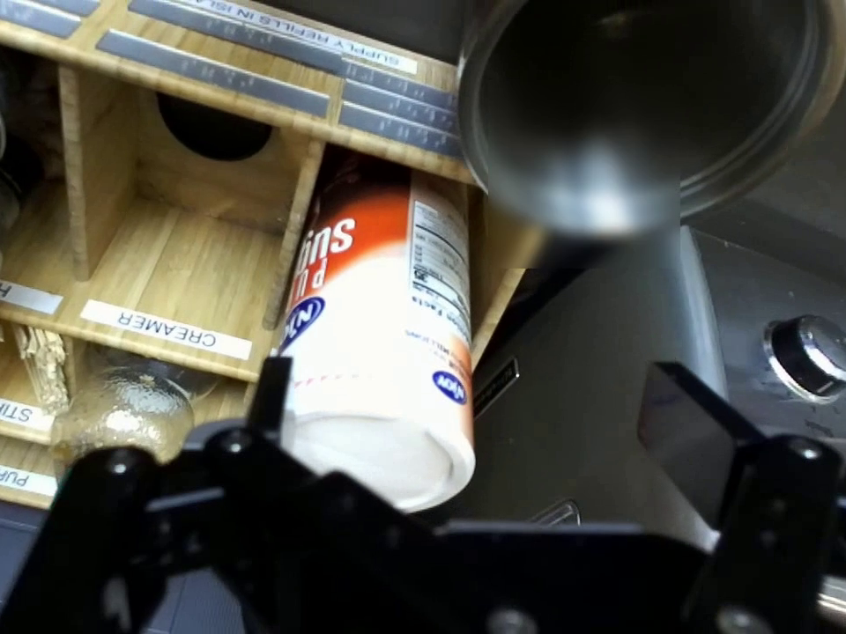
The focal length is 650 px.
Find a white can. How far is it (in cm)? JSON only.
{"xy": [375, 342], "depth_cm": 21.9}
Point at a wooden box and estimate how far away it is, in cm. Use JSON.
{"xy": [157, 236], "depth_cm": 36.1}
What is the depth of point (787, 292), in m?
0.311
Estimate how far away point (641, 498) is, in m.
0.268
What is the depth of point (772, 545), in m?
0.086
